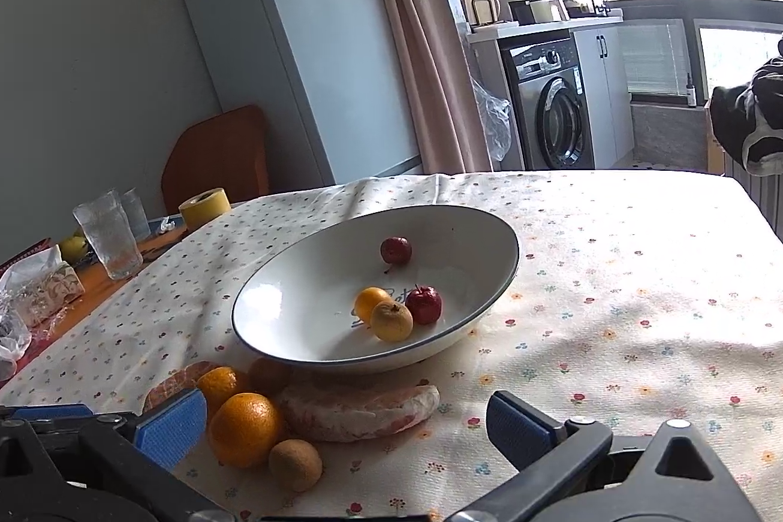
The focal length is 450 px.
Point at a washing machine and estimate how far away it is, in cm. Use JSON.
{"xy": [545, 83], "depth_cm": 156.7}
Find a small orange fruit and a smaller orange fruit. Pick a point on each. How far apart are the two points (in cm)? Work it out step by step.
Small orange fruit: pixel (222, 383), depth ≈ 24.9 cm
Smaller orange fruit: pixel (368, 296), depth ≈ 29.4 cm
Gap in the image plane ≈ 10.0 cm
Depth gap = 29.4 - 24.9 = 4.5 cm
Straight-line distance = sqrt(gap in the image plane^2 + depth gap^2) = sqrt(10.0^2 + 4.5^2) = 11.0 cm
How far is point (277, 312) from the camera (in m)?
0.334
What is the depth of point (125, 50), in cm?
119.3
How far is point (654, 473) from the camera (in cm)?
5.8
